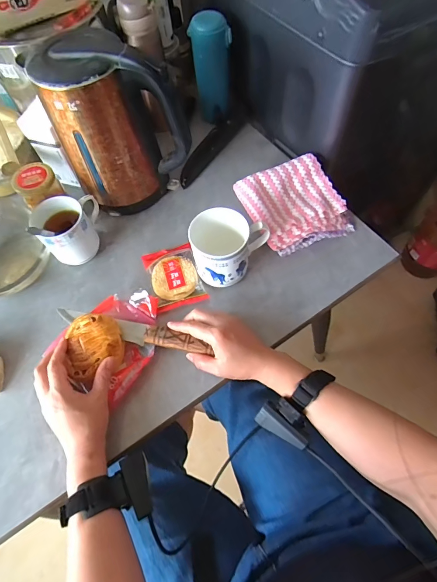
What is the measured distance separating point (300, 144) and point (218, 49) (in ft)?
0.711

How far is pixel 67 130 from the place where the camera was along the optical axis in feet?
1.532

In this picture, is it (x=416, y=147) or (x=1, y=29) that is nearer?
(x=1, y=29)

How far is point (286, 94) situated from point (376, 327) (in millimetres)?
857

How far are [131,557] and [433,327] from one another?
1086mm

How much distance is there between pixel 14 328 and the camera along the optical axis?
1.743 feet

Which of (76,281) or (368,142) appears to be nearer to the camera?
(76,281)

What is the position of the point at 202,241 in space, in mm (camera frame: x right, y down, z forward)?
(-22, -69, 468)

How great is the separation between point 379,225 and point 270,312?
84.1cm

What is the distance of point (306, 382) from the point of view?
416mm

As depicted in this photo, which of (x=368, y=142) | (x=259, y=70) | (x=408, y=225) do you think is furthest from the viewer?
(x=408, y=225)

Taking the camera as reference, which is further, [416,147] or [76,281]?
[416,147]

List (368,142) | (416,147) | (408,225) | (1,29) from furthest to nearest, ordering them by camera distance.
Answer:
(408,225)
(368,142)
(416,147)
(1,29)

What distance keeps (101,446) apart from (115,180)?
0.389m

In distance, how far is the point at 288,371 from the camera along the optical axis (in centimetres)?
42.9

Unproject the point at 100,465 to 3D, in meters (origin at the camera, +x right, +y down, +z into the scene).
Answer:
(-0.139, 0.207, 0.397)

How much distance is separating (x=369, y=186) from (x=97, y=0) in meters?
0.897

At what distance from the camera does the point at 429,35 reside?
0.682 m

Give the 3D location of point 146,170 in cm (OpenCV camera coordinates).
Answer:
(-12.0, -20.1, 56.0)

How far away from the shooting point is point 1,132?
0.575 m

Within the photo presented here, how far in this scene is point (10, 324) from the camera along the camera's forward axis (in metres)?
0.535

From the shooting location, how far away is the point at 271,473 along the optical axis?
0.513 meters

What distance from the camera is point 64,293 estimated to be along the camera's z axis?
556mm
